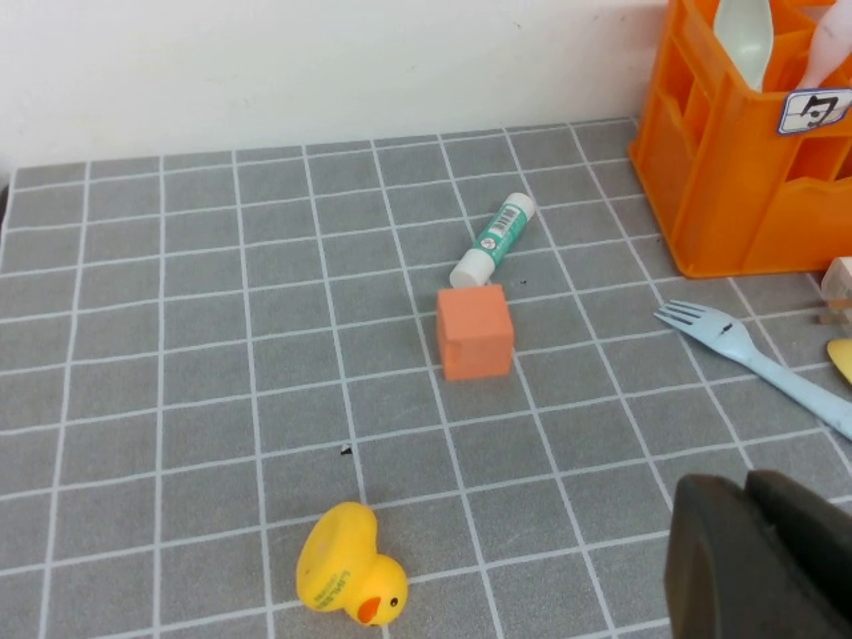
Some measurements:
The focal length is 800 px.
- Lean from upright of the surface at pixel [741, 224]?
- Approx. 2°
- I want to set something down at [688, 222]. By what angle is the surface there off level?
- Approx. 88°
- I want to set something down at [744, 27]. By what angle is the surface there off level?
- Approx. 40°
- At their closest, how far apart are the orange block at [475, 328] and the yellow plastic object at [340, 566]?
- Approx. 10.5 centimetres
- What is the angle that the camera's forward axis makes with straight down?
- Approx. 42°
